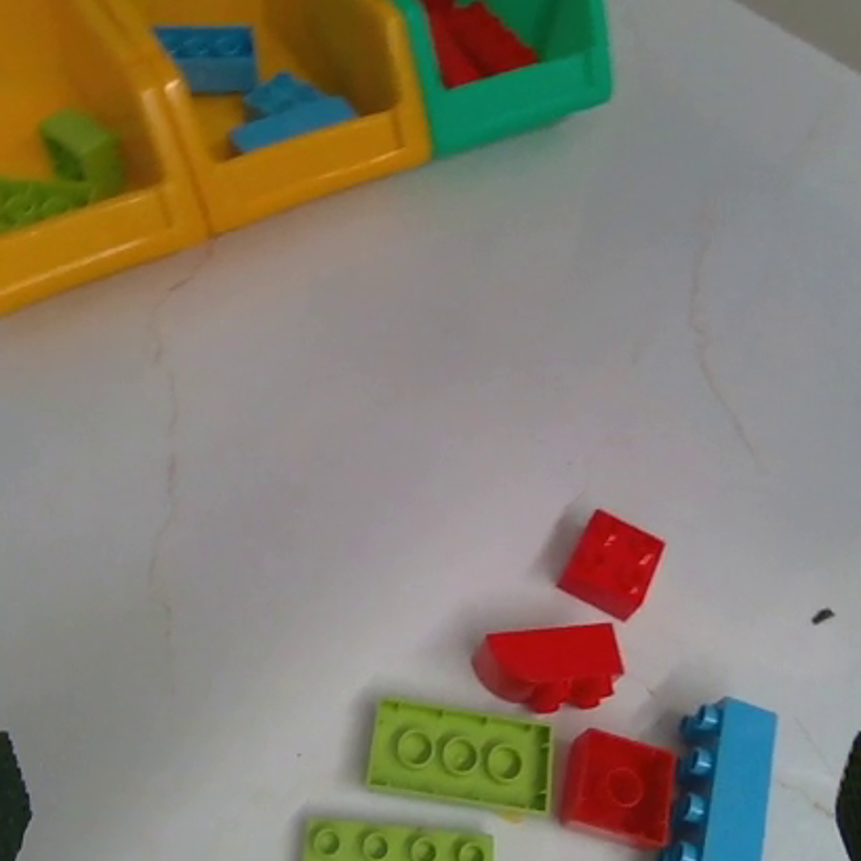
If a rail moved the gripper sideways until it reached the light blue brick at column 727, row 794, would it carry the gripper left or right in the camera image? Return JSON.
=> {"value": "right"}
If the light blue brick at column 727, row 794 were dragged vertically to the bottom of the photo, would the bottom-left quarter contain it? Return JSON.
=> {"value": "no"}
